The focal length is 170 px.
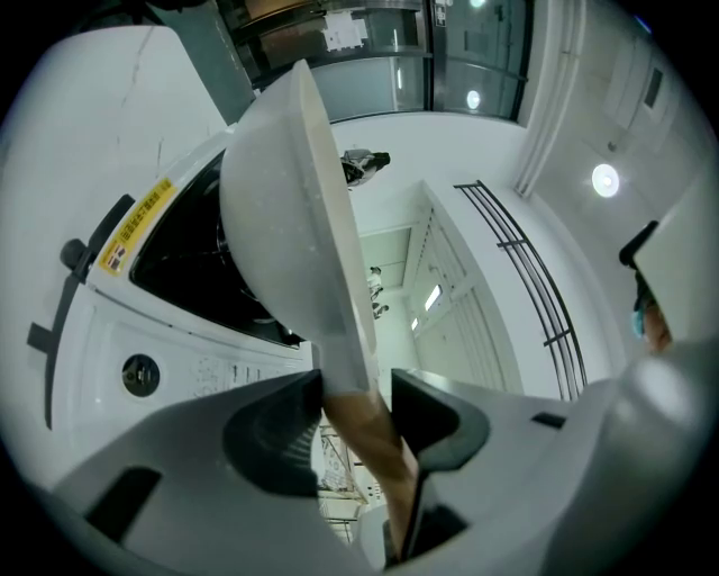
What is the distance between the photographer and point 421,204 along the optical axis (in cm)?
304.6

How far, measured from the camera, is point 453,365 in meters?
3.29

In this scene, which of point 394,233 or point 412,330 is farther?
point 412,330

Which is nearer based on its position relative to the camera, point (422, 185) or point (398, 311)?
point (422, 185)

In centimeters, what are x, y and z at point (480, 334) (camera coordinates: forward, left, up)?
(223.1, -190.3, -72.0)

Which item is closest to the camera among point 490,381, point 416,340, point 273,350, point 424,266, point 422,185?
point 273,350

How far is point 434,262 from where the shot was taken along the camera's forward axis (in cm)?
356.4

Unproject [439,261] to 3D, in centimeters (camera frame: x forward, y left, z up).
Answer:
(327.1, -171.2, 54.5)

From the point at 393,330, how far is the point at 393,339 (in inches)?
12.73

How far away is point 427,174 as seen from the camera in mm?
2506

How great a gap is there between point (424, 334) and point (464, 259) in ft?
12.17

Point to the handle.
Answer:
[365, 433]

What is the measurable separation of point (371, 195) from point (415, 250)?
2.07 metres

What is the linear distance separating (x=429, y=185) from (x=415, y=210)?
676 mm

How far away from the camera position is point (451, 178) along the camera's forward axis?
2565mm

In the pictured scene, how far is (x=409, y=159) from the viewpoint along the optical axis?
2252 millimetres

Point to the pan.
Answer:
(285, 214)

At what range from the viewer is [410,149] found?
2104 millimetres

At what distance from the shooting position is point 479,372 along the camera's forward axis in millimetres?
2312
